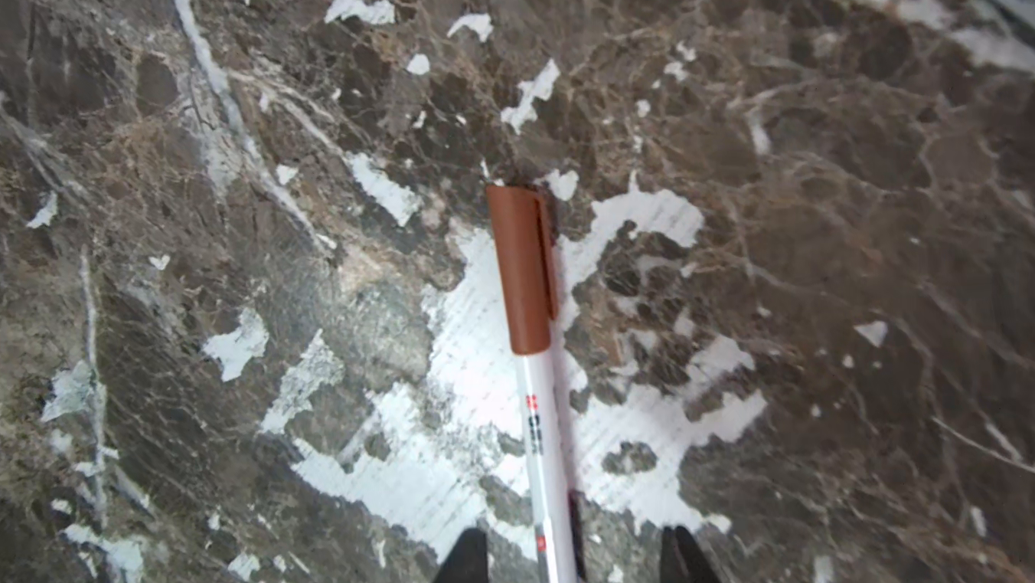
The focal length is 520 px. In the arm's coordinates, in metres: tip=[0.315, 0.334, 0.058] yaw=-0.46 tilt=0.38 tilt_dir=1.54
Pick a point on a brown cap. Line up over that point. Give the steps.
Brown cap: pixel (522, 269)
Where the gripper would land: (593, 389)
Offset right in the picture ~ -0.017 m
Offset up in the picture ~ 0.033 m
Picture right, in the arm's axes = (cos(yaw), sin(yaw)) = (cos(-0.46), sin(-0.46)) = (0.896, -0.444)
Picture up, in the arm's axes = (-sin(yaw), cos(yaw)) = (0.444, 0.896)
Move = offset right * picture right + offset up * picture up = -0.017 * (0.896, -0.444) + 0.033 * (0.444, 0.896) = (-0.001, 0.037) m
New position = tip + move = (0.315, 0.334) + (-0.001, 0.037) = (0.314, 0.371) m
Distance to move = sqrt((-0.001)**2 + 0.037**2) = 0.037 m
Lined up before the move (within 0.02 m)? 0.037 >= 0.02, so no
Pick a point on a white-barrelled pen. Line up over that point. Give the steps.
White-barrelled pen: pixel (545, 443)
Where the gripper would land: (593, 389)
Offset right in the picture ~ -0.012 m
Offset up in the picture ~ -0.010 m
Picture right, in the arm's axes = (cos(yaw), sin(yaw)) = (cos(-0.46), sin(-0.46)) = (0.896, -0.444)
Picture up, in the arm's axes = (-sin(yaw), cos(yaw)) = (0.444, 0.896)
Move = offset right * picture right + offset up * picture up = -0.012 * (0.896, -0.444) + (-0.010) * (0.444, 0.896) = (-0.015, -0.004) m
New position = tip + move = (0.315, 0.334) + (-0.015, -0.004) = (0.300, 0.330) m
Distance to move = sqrt((-0.015)**2 + (-0.004)**2) = 0.016 m
Lined up before the move (within 0.02 m)? 0.016 < 0.02, so yes
